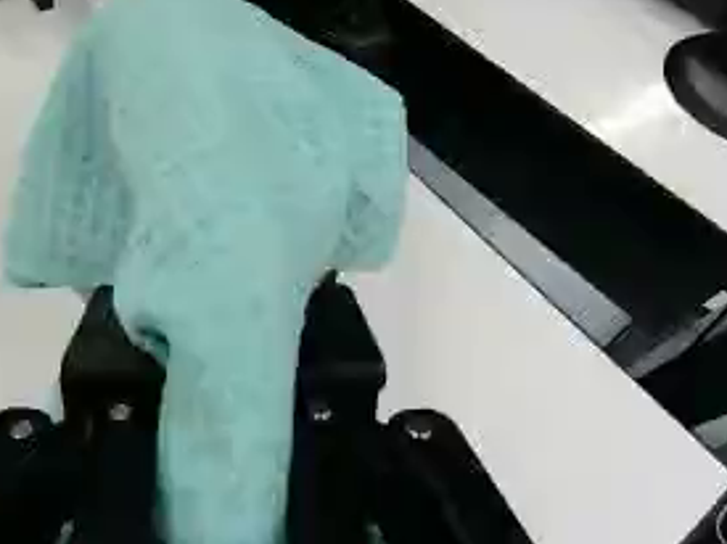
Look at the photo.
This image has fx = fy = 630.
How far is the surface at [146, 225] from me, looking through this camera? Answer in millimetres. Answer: 114 mm
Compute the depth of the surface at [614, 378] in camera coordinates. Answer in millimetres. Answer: 302 mm
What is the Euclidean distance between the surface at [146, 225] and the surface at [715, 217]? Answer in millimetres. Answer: 308 mm
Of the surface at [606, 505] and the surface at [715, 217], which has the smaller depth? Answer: the surface at [606, 505]
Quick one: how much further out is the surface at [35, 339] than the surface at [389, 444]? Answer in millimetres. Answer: 117 mm
